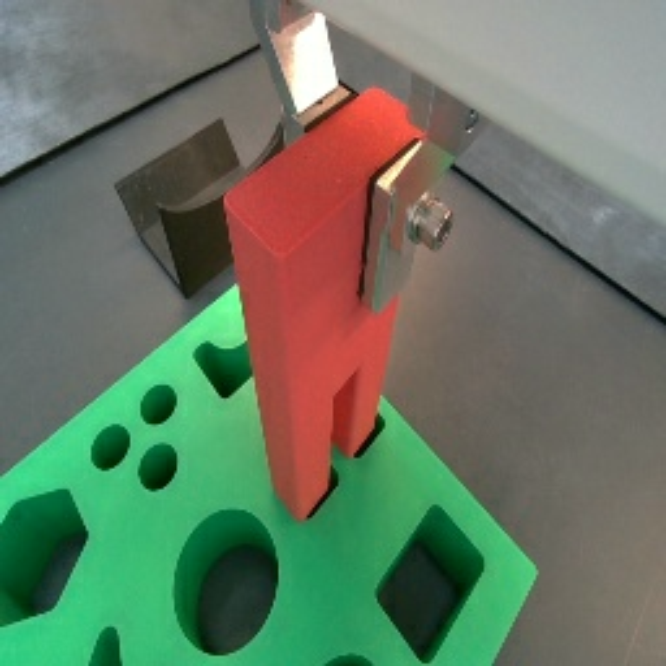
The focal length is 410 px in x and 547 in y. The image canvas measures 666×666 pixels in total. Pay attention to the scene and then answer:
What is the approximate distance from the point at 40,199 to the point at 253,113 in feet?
0.78

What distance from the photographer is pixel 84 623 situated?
0.19 meters

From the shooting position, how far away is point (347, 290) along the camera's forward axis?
131 mm

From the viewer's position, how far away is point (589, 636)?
0.783ft

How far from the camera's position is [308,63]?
0.12m

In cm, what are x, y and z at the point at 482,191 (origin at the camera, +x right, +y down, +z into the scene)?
(16.6, -11.5, 42.9)

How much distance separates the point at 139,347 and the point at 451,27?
1.033 ft

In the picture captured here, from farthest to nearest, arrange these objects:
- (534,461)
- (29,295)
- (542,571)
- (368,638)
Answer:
1. (29,295)
2. (534,461)
3. (542,571)
4. (368,638)

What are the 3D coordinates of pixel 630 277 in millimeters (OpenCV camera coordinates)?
(271, -39, 358)

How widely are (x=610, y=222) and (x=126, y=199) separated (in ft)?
1.44

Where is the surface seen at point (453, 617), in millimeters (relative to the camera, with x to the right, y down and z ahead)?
(67, 111, 212)

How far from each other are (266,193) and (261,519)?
0.493 feet

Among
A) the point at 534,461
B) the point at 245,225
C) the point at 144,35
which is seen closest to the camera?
the point at 245,225

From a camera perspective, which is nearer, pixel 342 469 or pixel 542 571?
pixel 342 469

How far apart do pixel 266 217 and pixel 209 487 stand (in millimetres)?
155

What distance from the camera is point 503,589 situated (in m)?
0.20

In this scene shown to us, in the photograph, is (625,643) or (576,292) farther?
(576,292)

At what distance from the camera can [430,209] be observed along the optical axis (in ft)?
0.36

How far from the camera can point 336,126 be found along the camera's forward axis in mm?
121

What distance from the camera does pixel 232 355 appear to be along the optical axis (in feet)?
0.90

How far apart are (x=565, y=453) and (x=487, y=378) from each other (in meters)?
0.07

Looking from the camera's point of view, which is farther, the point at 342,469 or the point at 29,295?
the point at 29,295

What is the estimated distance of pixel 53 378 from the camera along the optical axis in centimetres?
31.3
